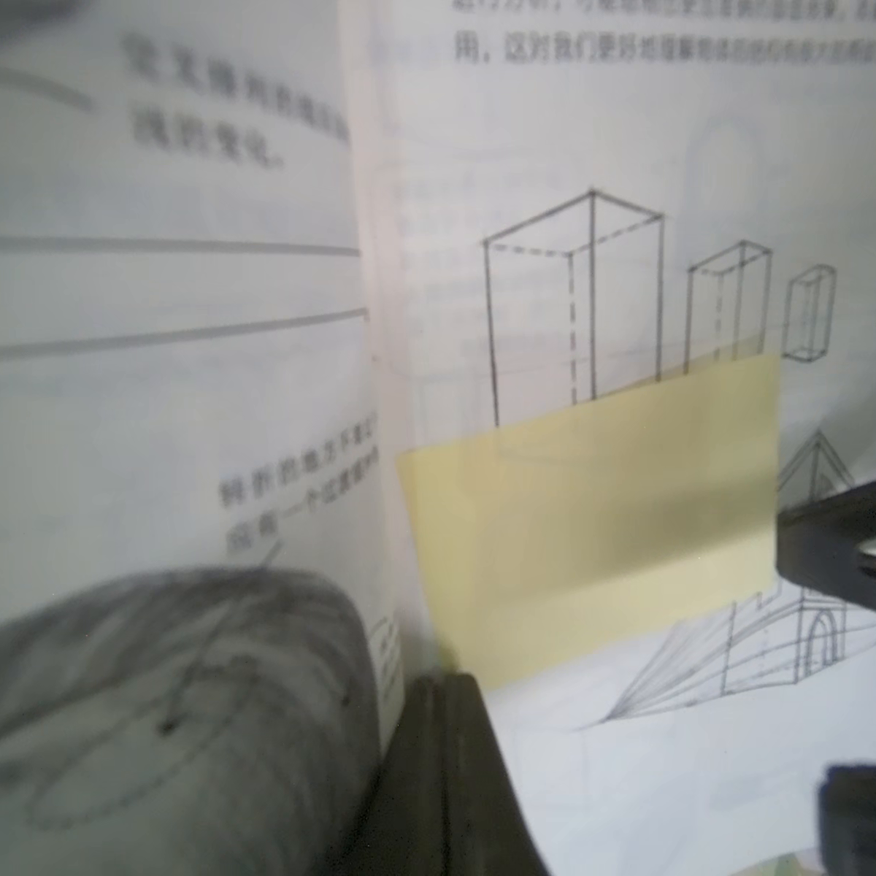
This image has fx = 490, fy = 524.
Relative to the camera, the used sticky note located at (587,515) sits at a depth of 9.8 cm.
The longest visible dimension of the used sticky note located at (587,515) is 8.0 cm.
